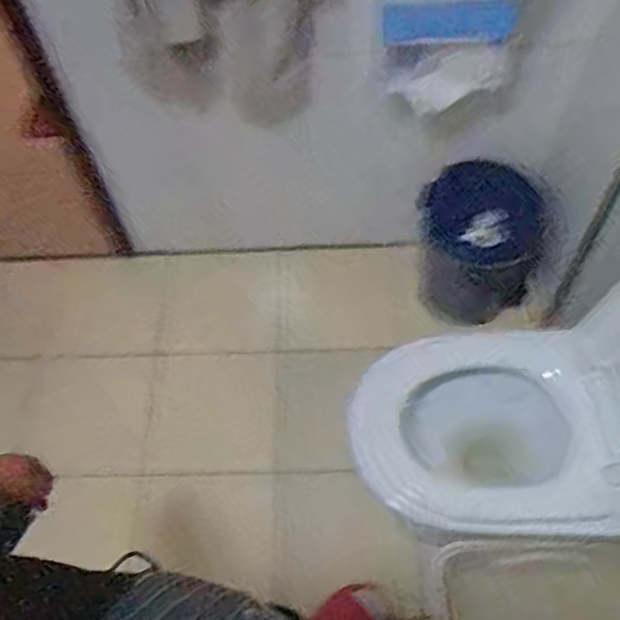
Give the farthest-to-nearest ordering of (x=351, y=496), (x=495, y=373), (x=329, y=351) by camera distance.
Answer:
(x=329, y=351) > (x=351, y=496) > (x=495, y=373)

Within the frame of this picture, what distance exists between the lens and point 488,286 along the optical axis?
1528mm

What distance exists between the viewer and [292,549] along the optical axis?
1413 mm

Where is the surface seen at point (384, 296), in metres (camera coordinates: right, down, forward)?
(0.179, -0.032, 1.593)

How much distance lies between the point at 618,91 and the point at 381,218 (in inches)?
22.28

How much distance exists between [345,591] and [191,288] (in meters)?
0.796

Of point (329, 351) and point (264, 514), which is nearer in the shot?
point (264, 514)

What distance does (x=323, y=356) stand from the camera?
5.226 ft

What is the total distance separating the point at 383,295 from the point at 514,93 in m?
0.534

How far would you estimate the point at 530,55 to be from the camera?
122.1 centimetres

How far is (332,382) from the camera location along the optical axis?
5.019ft

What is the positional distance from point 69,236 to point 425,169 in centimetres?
86.2

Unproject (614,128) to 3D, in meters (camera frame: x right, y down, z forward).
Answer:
(0.686, -0.409, 1.499)

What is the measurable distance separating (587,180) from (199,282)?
989 millimetres

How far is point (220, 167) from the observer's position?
1.412 metres

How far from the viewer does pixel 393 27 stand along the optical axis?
3.483 ft

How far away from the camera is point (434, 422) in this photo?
1.188 m

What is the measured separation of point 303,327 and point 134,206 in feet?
1.589

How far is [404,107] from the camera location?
1.202 meters

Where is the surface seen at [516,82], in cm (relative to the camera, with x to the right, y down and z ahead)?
(39.7, -43.7, 127.9)

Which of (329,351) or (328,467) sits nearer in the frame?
(328,467)

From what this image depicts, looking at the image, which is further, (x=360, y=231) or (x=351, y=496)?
(x=360, y=231)

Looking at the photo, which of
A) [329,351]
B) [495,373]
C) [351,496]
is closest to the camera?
[495,373]
